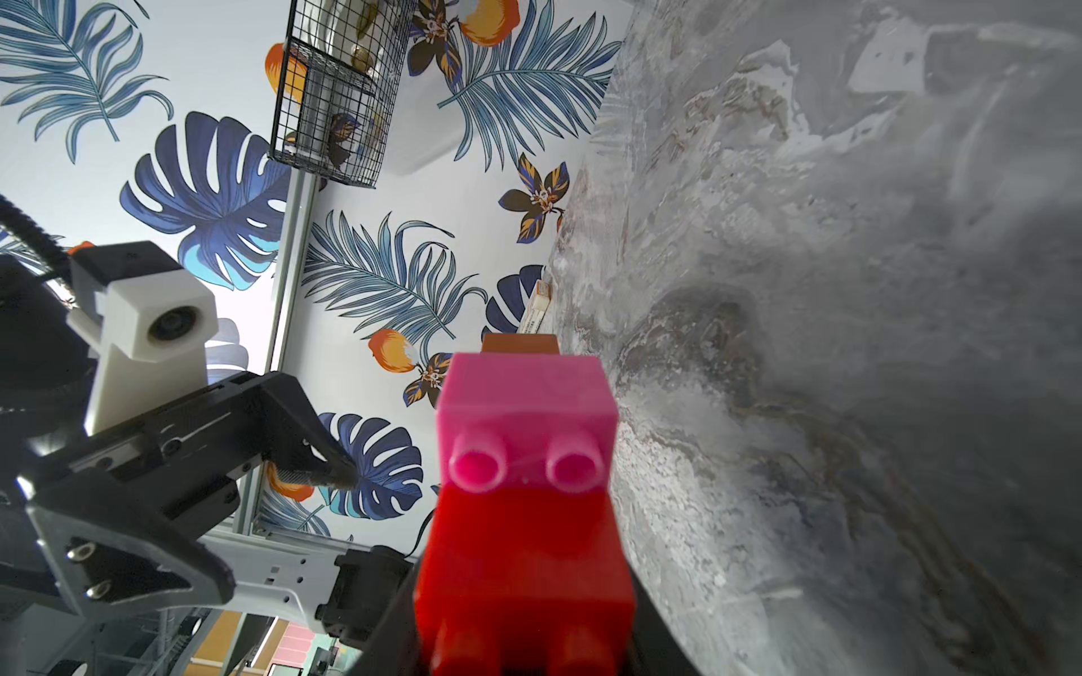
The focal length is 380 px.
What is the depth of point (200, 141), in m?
0.559
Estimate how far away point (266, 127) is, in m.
0.560
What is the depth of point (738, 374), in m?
0.148
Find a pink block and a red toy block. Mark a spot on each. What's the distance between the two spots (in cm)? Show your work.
Pink block: pixel (554, 432), depth ~ 6.2 cm
Red toy block: pixel (524, 595), depth ~ 5.2 cm
Difference in the image plane ~ 1.9 cm
Depth difference = 6.2 - 5.2 = 1.0 cm
Straight-line distance = sqrt(difference in the image plane**2 + depth difference**2) = sqrt(1.9**2 + 1.0**2) = 2.1 cm
